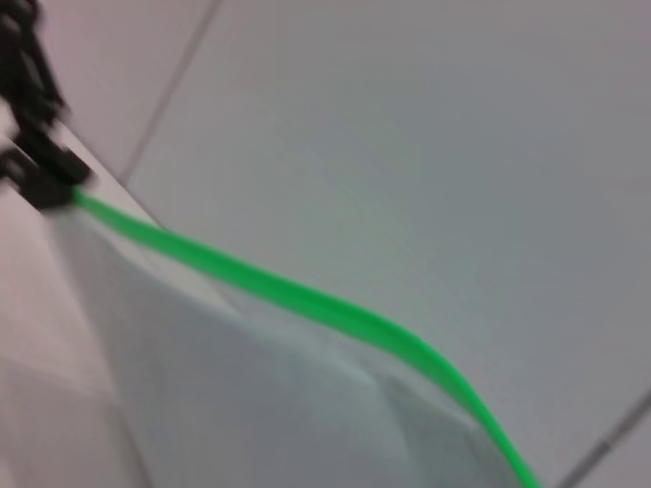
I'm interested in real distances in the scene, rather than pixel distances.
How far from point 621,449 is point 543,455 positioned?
46mm

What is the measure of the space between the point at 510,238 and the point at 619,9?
133 millimetres

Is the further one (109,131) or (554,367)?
(109,131)

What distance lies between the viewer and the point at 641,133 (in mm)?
396

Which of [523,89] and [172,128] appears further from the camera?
[172,128]

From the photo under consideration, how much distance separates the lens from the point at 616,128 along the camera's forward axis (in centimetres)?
40.4

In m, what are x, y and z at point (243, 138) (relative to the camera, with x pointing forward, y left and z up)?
(0.572, 0.060, 0.077)

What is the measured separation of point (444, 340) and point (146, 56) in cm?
33.0

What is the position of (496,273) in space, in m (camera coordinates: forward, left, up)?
(0.454, -0.100, -0.017)

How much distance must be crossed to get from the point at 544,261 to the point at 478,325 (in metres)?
0.058

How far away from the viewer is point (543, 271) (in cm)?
43.6

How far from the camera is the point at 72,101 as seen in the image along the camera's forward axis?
2.230ft

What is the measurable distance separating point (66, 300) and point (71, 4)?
0.319 metres

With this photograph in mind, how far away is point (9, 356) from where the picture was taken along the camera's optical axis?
0.393 metres

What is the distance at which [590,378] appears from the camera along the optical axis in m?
0.422

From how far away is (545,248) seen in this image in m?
0.434

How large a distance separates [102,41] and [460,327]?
38.6cm

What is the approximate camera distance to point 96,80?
660mm

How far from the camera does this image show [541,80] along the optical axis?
1.404ft

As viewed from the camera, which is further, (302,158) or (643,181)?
(302,158)

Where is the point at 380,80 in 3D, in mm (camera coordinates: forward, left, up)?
(494, -35, 104)
